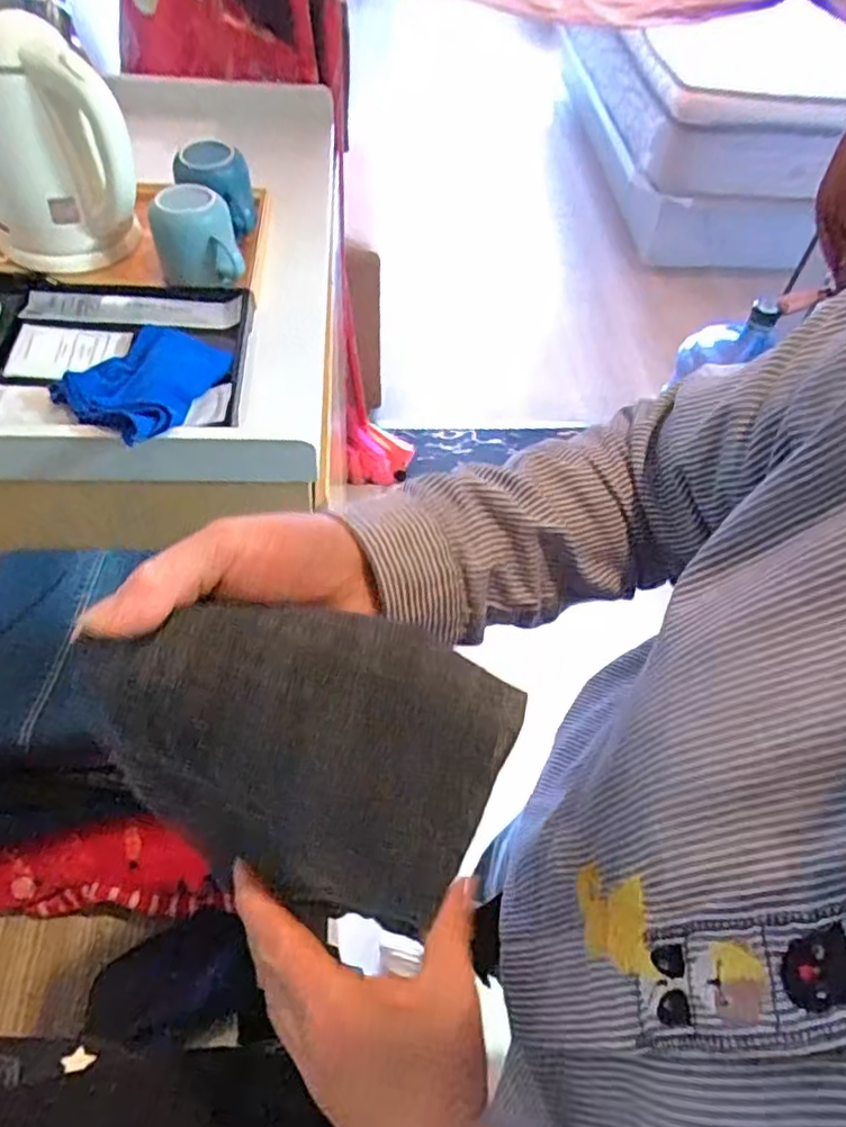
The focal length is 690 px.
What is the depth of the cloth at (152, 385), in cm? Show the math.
Opposite edges: (83, 424), (216, 347)
Actual span ≈ 13.4 cm
Span in pixels = sqrt((216 - 83)^2 + (424 - 347)^2) = 154 px
Distance = focal length * actual span / span in pixels = 690 * 13.4 / 154 = 60.0 cm
